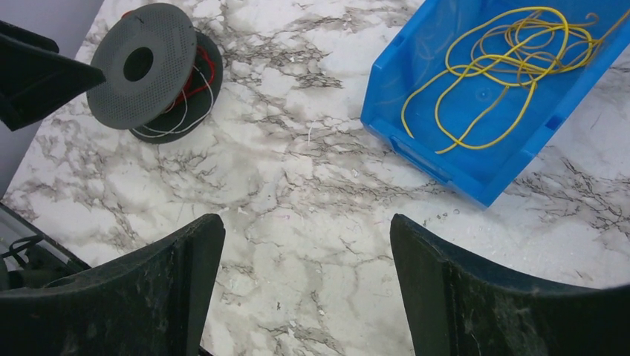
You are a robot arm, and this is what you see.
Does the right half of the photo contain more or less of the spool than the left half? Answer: Less.
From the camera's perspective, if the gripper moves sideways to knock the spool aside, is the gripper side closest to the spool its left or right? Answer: Left.
